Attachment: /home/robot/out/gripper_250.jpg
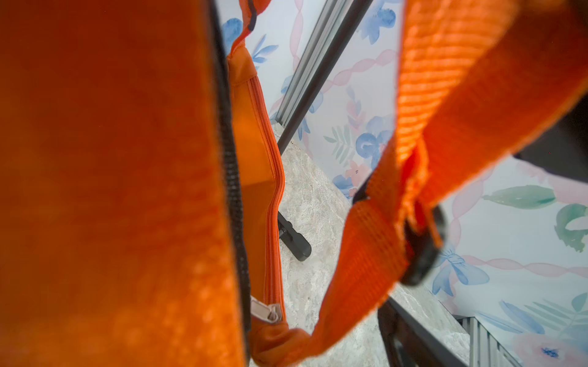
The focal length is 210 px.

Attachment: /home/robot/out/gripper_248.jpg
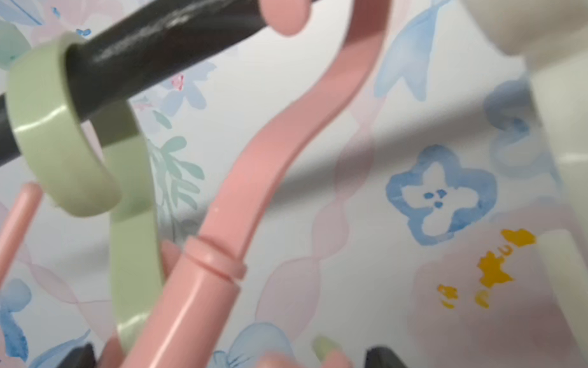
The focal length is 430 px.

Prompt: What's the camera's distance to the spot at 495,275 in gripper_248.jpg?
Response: 30.7 centimeters

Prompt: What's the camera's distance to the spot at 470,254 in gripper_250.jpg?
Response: 47.6 centimeters

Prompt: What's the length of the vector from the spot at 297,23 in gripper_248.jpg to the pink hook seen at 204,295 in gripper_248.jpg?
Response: 5.1 centimeters

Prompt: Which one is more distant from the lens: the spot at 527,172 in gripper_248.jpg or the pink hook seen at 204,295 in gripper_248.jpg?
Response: the spot at 527,172 in gripper_248.jpg

